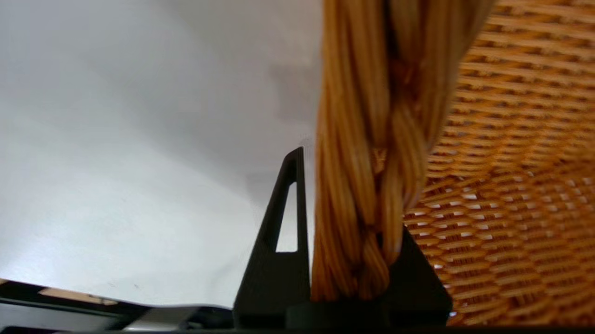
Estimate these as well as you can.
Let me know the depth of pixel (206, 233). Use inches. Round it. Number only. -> 8
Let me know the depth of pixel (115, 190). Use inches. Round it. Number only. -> 6
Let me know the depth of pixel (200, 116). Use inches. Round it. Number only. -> 5
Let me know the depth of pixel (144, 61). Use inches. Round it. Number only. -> 5
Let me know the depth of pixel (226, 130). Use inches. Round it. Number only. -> 6
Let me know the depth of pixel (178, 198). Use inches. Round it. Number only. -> 7
